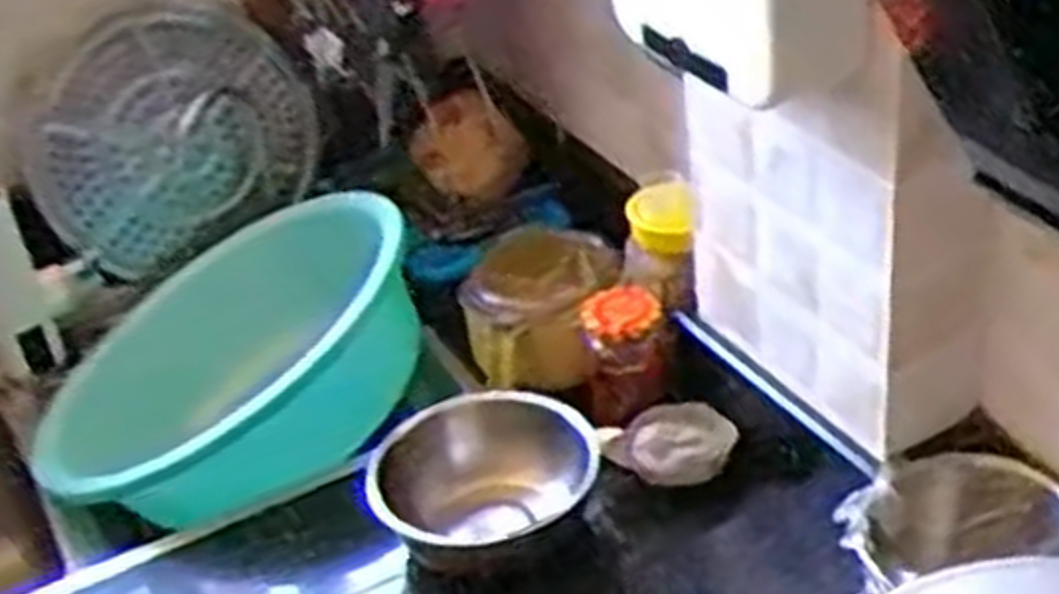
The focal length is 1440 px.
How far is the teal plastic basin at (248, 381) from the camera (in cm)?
124.7
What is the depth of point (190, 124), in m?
1.32
